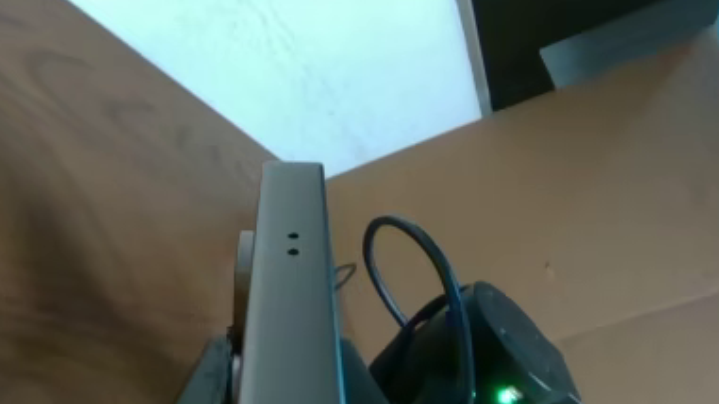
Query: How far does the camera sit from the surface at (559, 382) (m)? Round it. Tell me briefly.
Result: Looking through the camera, the surface at (559, 382) is about 0.27 metres away.
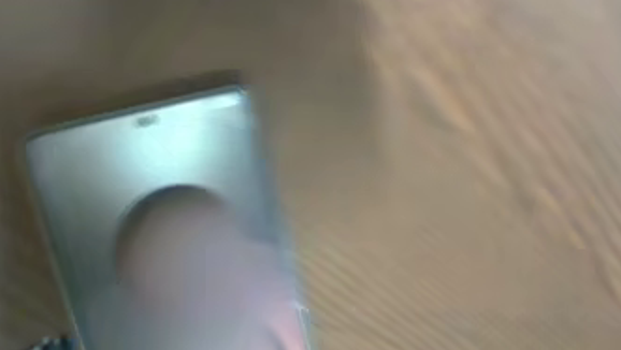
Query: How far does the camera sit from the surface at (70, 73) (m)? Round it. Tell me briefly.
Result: Looking through the camera, the surface at (70, 73) is about 0.21 metres away.
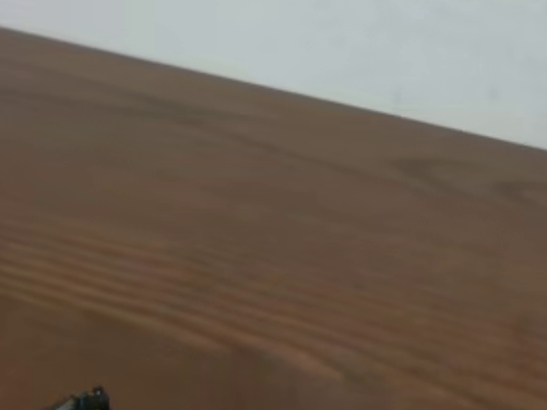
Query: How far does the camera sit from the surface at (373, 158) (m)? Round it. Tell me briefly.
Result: Looking through the camera, the surface at (373, 158) is about 0.53 metres away.
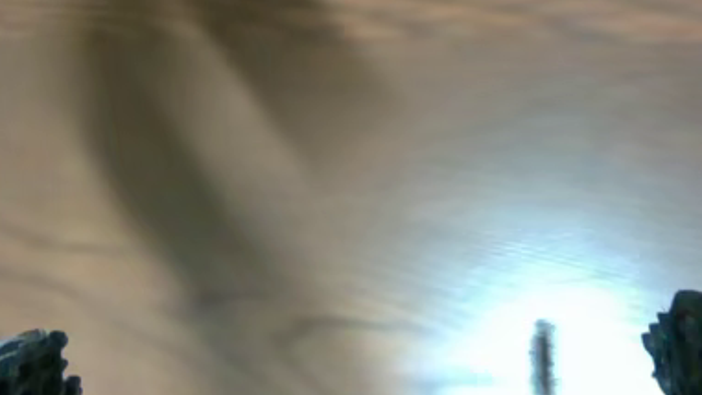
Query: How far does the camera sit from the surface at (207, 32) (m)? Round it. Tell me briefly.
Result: Looking through the camera, the surface at (207, 32) is about 0.43 metres away.
